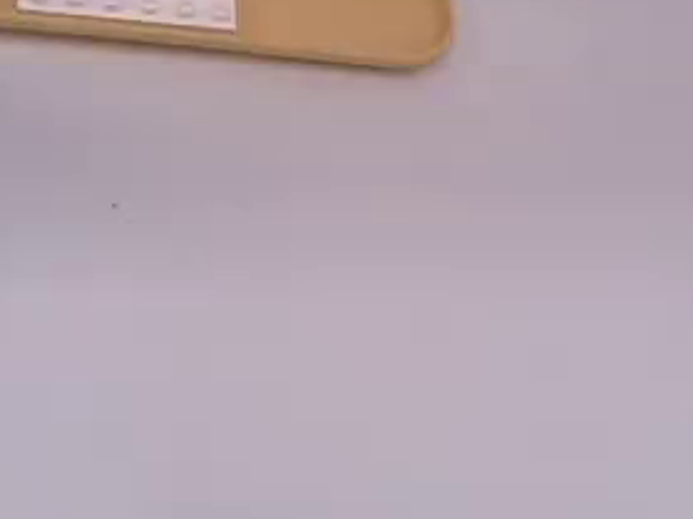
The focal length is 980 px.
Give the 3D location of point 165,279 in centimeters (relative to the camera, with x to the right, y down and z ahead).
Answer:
(-7.0, 0.7, 37.9)

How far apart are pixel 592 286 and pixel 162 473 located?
0.661ft

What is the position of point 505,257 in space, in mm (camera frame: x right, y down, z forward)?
(69, -2, 426)

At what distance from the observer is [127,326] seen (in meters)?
0.365

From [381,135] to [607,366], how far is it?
13.9cm

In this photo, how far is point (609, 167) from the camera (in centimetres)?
46.8

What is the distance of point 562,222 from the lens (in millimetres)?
444

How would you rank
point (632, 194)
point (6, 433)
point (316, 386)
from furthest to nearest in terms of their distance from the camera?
point (632, 194), point (316, 386), point (6, 433)

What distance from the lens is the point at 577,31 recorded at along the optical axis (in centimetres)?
51.1

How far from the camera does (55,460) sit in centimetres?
33.6

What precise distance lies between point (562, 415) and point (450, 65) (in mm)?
179

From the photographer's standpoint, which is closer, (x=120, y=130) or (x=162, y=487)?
(x=162, y=487)

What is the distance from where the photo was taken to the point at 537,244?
43.4 cm

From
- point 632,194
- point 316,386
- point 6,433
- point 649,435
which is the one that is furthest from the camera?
point 632,194

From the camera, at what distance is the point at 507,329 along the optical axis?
40.9 centimetres

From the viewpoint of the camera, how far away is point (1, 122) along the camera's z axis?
39.3 cm

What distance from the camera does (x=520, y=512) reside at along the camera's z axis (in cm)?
37.2

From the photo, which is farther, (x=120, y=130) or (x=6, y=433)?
(x=120, y=130)

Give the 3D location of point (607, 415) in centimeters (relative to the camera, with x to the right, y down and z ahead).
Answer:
(10.5, 6.2, 40.2)

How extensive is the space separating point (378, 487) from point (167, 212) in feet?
0.442

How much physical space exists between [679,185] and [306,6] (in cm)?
20.1

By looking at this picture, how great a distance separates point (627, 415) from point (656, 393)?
0.063ft

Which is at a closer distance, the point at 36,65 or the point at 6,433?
the point at 6,433
